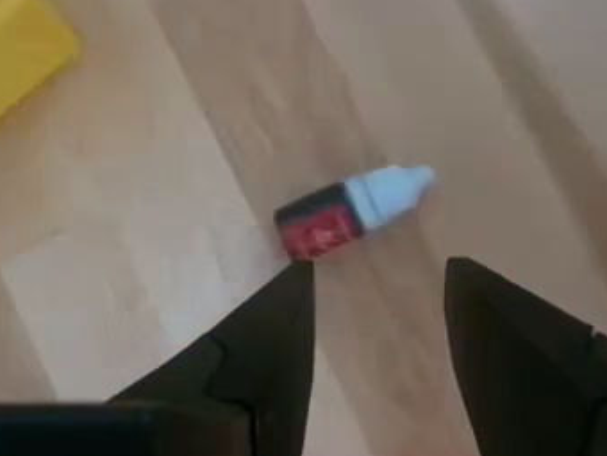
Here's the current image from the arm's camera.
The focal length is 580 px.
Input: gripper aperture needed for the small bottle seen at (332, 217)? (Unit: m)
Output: about 0.017m
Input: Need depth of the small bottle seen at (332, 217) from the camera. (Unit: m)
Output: about 0.172m
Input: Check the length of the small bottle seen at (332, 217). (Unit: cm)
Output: about 5.1cm
